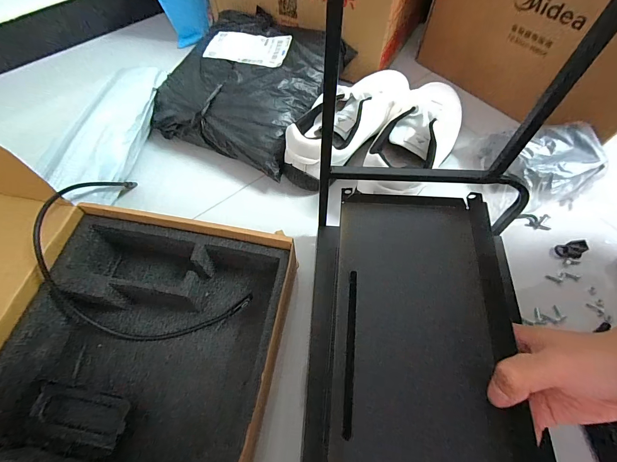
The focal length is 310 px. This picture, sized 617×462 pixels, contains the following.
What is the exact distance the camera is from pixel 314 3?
495 millimetres

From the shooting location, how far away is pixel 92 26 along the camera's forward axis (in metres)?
0.633

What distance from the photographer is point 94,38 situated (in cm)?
64.6

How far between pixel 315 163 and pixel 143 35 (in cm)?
54.8

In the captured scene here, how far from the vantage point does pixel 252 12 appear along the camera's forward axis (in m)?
0.548

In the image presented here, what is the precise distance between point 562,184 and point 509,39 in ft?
0.775

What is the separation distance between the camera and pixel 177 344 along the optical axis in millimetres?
351

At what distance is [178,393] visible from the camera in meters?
0.325

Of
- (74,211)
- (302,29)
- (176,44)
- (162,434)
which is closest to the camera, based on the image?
(162,434)

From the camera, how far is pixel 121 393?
32.4 cm

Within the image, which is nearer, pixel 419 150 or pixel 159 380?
pixel 159 380

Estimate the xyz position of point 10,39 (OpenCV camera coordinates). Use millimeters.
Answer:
(-554, -355, 574)

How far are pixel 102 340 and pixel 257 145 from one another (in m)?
0.307

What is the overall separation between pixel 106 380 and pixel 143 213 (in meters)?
0.185

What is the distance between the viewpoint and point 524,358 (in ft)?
0.677

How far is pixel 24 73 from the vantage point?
1.996ft

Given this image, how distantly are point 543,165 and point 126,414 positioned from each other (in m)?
0.574

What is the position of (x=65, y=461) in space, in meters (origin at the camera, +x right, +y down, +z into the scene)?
(-0.217, 0.206, 0.276)

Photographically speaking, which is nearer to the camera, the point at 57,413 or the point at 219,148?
the point at 57,413

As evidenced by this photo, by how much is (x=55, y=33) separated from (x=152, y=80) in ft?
1.052

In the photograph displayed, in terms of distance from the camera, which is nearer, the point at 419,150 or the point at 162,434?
the point at 162,434

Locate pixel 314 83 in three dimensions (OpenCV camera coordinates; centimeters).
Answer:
(1.0, -22.8, 47.8)

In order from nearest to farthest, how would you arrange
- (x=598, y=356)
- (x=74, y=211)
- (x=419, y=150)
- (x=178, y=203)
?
1. (x=598, y=356)
2. (x=74, y=211)
3. (x=419, y=150)
4. (x=178, y=203)
